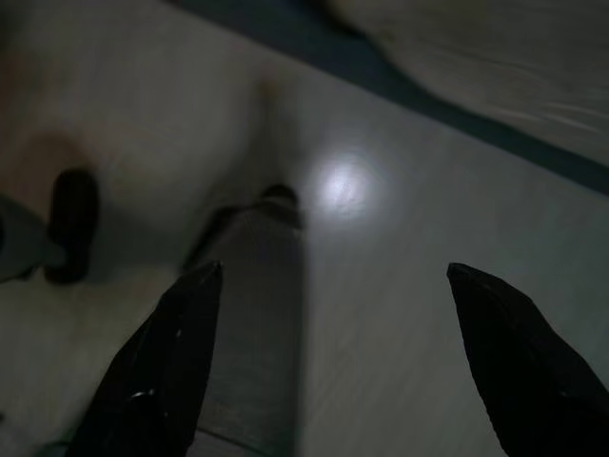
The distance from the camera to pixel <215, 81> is six hundred twenty-five millimetres.
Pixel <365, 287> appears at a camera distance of six hundred eighty-four millimetres.
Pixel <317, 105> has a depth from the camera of six hundred forty-two millimetres.
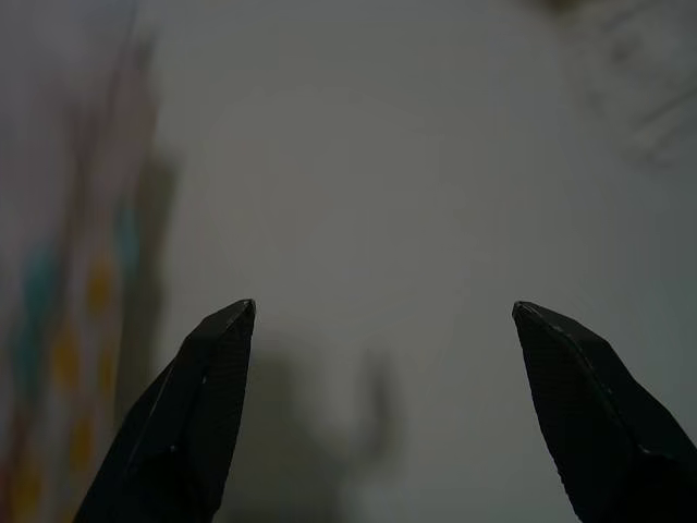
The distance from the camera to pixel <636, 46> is four hundred sixty millimetres.
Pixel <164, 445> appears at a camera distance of sixty-six millimetres.
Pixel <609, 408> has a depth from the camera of seventy-two millimetres.
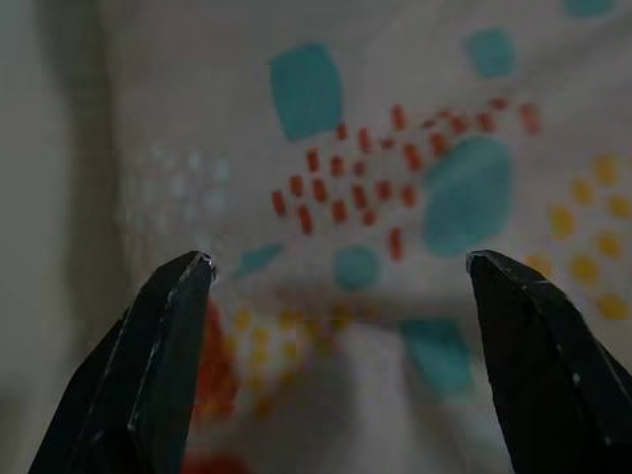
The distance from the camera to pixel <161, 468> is eighty millimetres.
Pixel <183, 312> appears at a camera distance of ninety-four millimetres.
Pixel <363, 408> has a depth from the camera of one hundred fifty millimetres.
